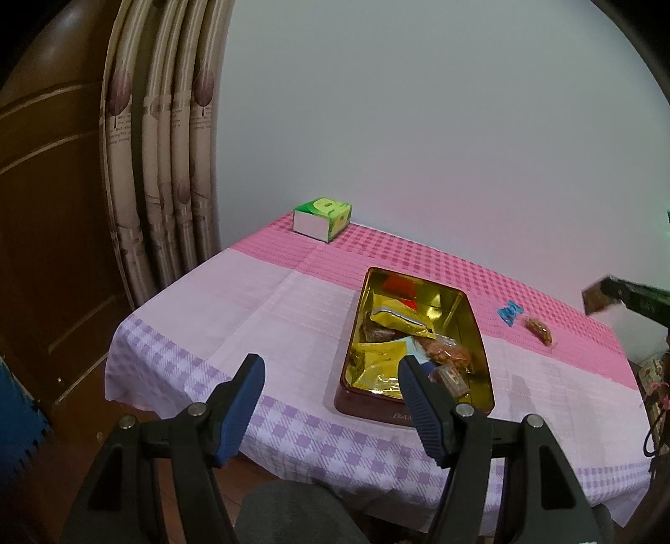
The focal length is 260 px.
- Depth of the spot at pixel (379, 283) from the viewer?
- Along the camera's viewing axis, the spot at pixel (379, 283) is 42.8 centimetres out.
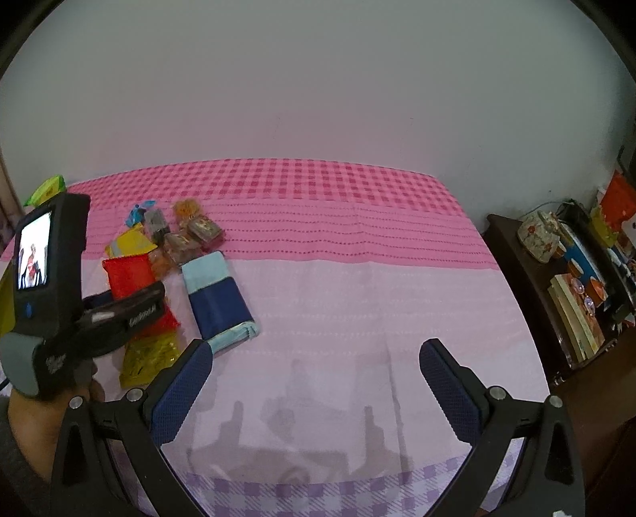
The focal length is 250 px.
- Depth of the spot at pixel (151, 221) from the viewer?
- Along the camera's viewing axis, the spot at pixel (151, 221) is 27.8 centimetres out.
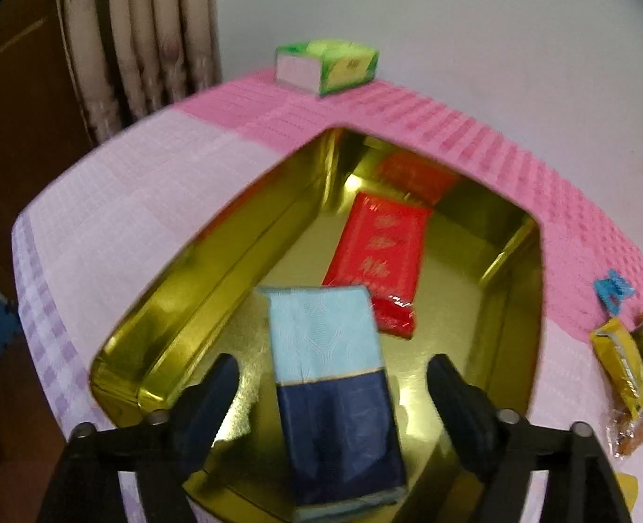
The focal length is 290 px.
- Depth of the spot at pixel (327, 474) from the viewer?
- Along the camera's viewing axis, the spot at pixel (327, 474) is 10.1 centimetres out.
